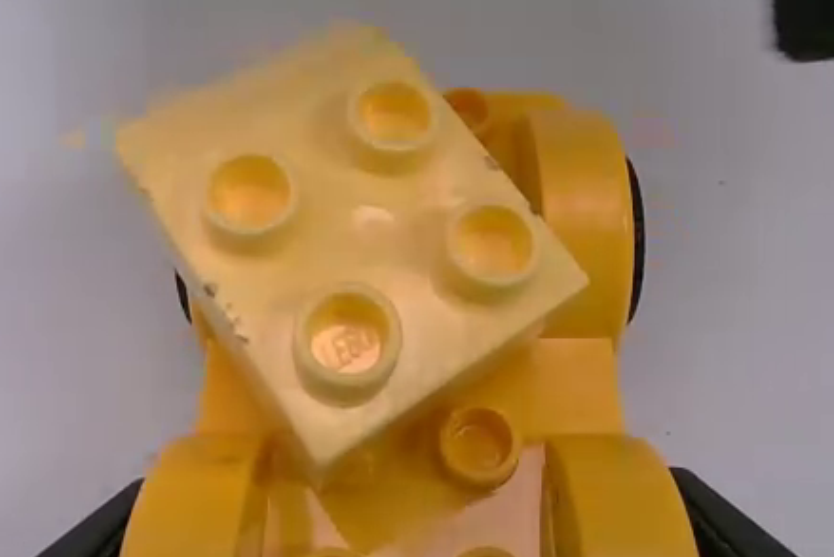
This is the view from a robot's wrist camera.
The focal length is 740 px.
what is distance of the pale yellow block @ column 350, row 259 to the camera 2.8 inches
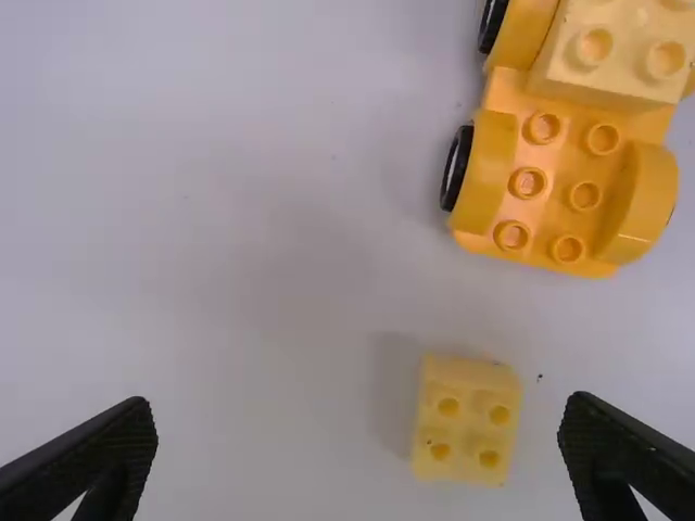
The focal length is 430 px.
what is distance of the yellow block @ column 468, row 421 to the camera 5.4 inches
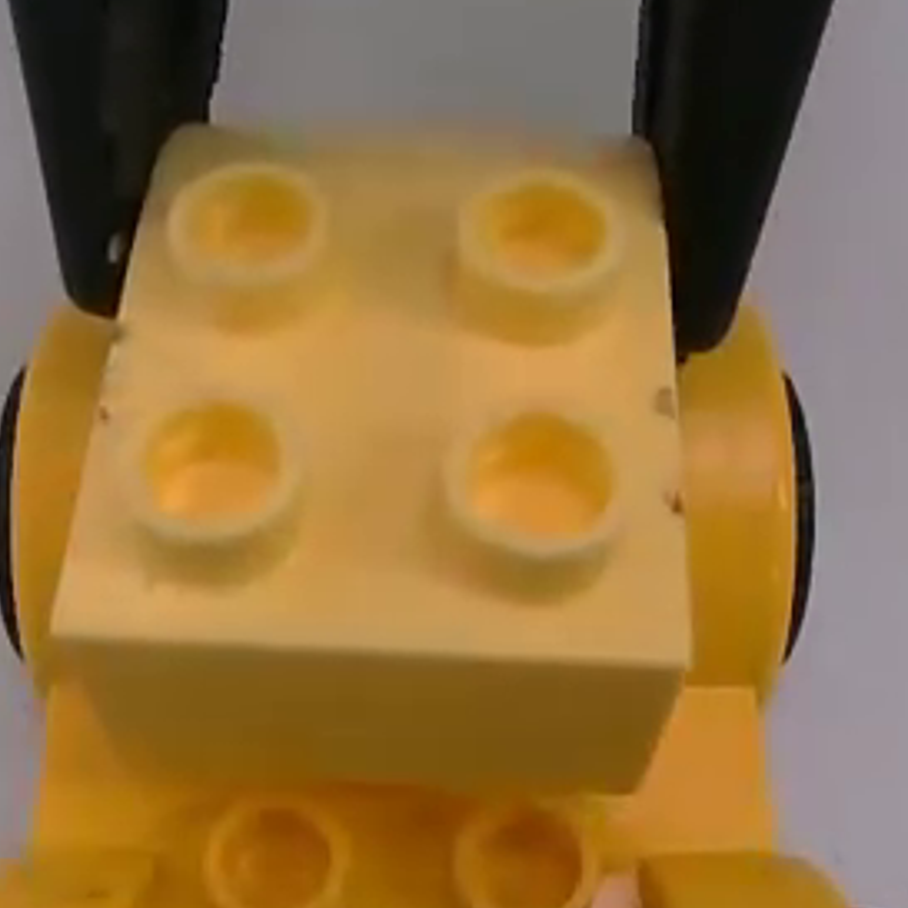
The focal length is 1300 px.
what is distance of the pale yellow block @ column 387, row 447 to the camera 2.8 inches
